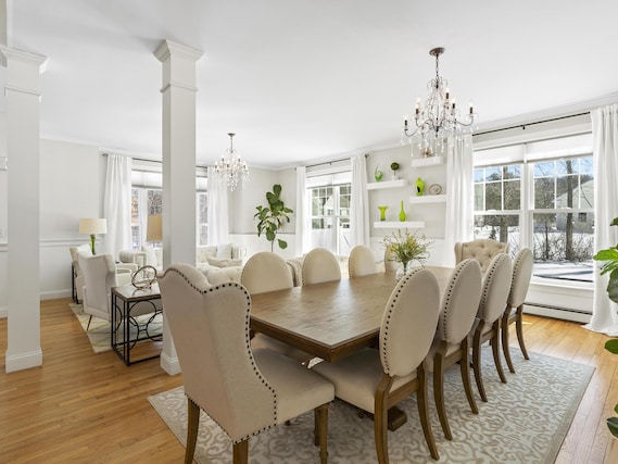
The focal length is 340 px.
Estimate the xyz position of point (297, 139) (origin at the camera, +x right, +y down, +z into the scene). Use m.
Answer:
(-0.20, -1.56, 5.67)

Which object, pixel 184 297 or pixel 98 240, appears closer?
pixel 184 297

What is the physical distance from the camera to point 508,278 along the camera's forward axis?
2437 millimetres

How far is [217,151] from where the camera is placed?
641cm

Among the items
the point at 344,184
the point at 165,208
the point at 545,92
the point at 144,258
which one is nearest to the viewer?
the point at 165,208

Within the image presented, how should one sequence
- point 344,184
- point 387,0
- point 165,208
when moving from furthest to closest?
point 344,184 → point 165,208 → point 387,0

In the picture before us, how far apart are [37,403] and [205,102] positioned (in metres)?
3.24

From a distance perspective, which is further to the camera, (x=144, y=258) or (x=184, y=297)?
(x=144, y=258)

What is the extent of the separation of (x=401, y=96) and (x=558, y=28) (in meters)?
1.53

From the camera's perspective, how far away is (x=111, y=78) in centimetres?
326

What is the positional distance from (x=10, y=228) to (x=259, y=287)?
214cm

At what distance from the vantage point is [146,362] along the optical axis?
294 cm

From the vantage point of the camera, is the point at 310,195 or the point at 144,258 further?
the point at 310,195

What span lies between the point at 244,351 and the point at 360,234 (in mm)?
5154

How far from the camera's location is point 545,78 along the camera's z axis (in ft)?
10.9

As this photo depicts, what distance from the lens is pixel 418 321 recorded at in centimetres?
157

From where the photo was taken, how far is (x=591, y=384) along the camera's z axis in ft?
8.57

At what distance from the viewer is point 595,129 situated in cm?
389

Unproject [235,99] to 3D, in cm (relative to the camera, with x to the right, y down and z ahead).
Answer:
(-85, -153, 385)

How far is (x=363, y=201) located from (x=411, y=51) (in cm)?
359

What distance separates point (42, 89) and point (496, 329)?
4905 mm

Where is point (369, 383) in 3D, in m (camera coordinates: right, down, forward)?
(0.29, 0.72, 1.60)

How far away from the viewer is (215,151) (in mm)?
6405
